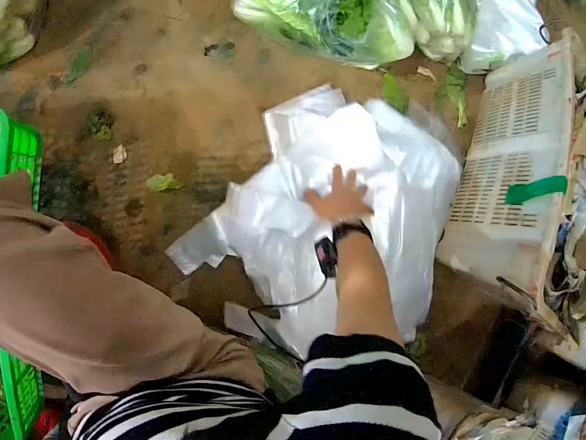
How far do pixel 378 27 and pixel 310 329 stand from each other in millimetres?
568

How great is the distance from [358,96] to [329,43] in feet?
0.741

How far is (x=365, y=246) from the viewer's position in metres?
0.499

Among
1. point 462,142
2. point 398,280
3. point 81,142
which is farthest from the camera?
point 462,142

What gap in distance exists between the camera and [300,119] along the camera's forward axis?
65.2 centimetres

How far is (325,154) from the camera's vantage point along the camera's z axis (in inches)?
26.77

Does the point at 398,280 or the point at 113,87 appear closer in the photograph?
the point at 113,87

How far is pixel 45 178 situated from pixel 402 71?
838mm

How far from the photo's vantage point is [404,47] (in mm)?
585

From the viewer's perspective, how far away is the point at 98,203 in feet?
1.867

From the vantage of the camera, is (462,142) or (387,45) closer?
(387,45)

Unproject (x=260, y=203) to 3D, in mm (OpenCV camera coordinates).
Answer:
(-62, -31, 647)

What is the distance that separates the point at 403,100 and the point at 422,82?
90mm

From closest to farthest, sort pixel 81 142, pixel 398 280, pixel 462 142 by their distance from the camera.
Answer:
pixel 81 142
pixel 398 280
pixel 462 142

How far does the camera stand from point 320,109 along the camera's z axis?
65.7 centimetres

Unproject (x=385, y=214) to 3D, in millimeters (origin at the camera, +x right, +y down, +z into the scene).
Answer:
(200, -9, 714)

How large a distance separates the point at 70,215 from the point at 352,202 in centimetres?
56.0

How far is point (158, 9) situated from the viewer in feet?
1.857

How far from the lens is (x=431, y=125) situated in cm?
79.9

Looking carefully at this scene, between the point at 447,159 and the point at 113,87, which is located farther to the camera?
the point at 447,159

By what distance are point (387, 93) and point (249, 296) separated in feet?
1.795

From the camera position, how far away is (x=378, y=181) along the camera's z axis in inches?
27.72

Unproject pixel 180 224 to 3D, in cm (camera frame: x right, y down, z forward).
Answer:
(-21.5, 1.1, 62.9)
